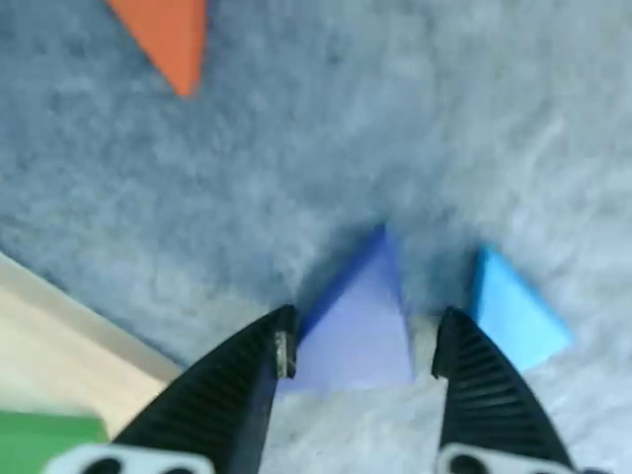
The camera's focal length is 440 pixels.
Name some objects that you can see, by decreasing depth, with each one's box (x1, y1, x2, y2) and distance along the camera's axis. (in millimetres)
green block: [0, 412, 109, 474]; 141 mm
blue triangular block: [278, 226, 413, 392]; 114 mm
blue triangular block: [470, 248, 574, 371]; 113 mm
orange triangular block: [108, 0, 206, 95]; 86 mm

